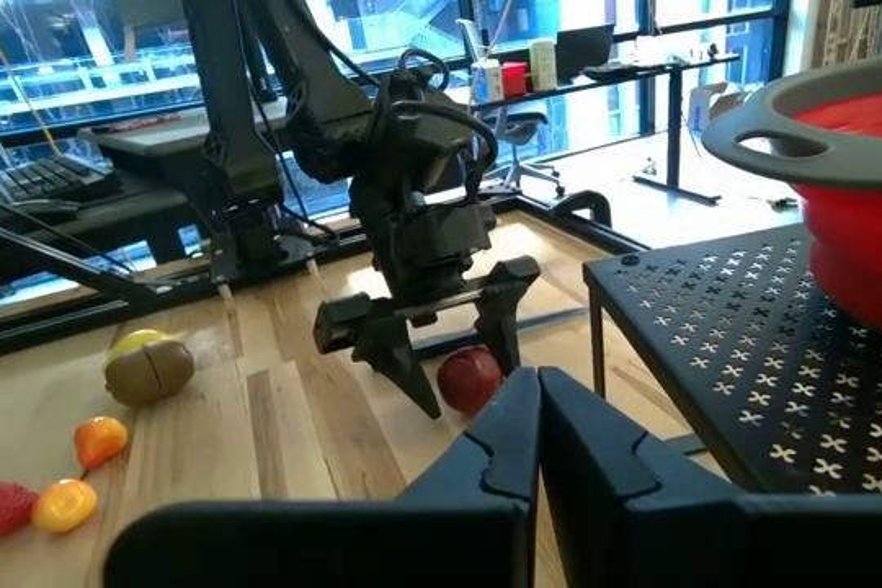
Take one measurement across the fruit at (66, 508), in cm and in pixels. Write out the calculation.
True span: about 3.1 cm
Edge pixels: (46, 489), (81, 523)
Span in the image = sqrt((81 - 46)^2 + (523 - 489)^2) = 49 px
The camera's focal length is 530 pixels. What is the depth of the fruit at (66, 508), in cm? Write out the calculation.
Depth = focal length * true span / span in the image = 530 * 3.1 / 49 = 33.5 cm
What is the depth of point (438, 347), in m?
0.472
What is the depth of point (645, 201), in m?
3.435
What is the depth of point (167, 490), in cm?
36.1
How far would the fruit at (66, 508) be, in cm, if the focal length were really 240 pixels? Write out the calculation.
Depth = focal length * true span / span in the image = 240 * 3.1 / 49 = 15.2 cm
